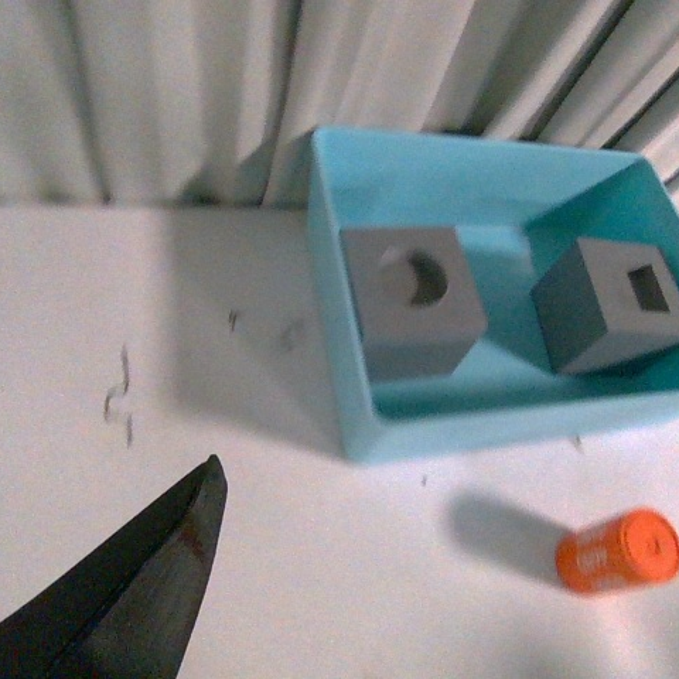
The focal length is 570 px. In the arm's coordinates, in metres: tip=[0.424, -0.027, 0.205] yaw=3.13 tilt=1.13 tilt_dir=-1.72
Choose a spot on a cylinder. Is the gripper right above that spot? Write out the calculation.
Cylinder: pixel (620, 549)
Going straight down, the gripper lands at: (264, 642)
Error right in the picture ≈ 0.203 m
Error up in the picture ≈ 0.051 m
Picture right, in the arm's axes = (cos(yaw), sin(yaw)) = (cos(3.13), sin(3.13)) = (-1.000, 0.012)
Picture up, in the arm's axes = (-sin(yaw), cos(yaw)) = (-0.012, -1.000)
Move = error right × picture right + error up × picture up = 0.203 × (-1.000, 0.012) + 0.051 × (-0.012, -1.000) = (-0.204, -0.049) m
Target = tip + move = (0.424, -0.027) + (-0.204, -0.049) = (0.220, -0.076) m
Distance to move = √((-0.204)² + (-0.049)²) = 0.210 m
Lined up (within 0.02 m)? 0.210 ≥ 0.02, so no
